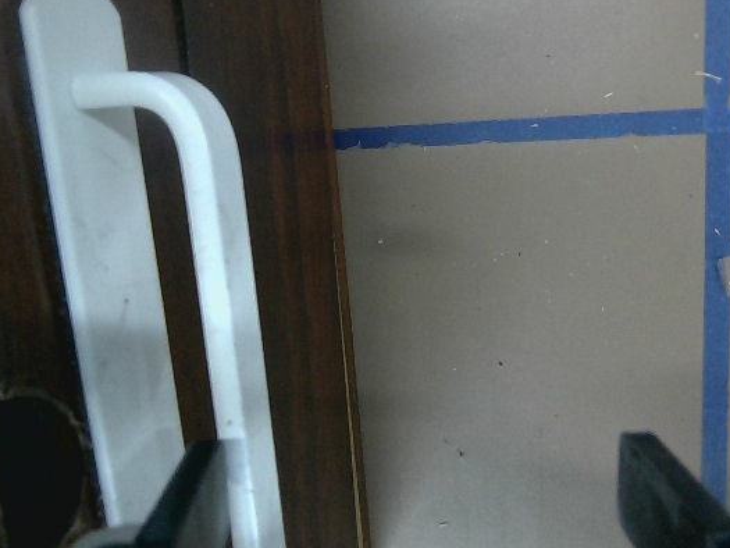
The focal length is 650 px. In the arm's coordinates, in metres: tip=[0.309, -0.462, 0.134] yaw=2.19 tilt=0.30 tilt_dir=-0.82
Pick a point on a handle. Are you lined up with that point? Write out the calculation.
Handle: at (86, 92)
Going straight down, the gripper lands at: (488, 301)
Error right in the picture ≈ -0.064 m
Error up in the picture ≈ 0.089 m
Picture right, in the arm's axes = (cos(yaw), sin(yaw)) = (cos(2.19), sin(2.19)) = (-0.580, 0.814)
Picture up, in the arm's axes = (-sin(yaw), cos(yaw)) = (-0.814, -0.580)
Move = error right · picture right + error up · picture up = -0.064 · (-0.580, 0.814) + 0.089 · (-0.814, -0.580) = (-0.035, -0.104) m
Goal = tip + move = (0.309, -0.462) + (-0.035, -0.104) = (0.274, -0.566) m
Distance to move = √((-0.035)² + (-0.104)²) = 0.110 m
Lined up (within 0.02 m)? 0.110 ≥ 0.02, so no
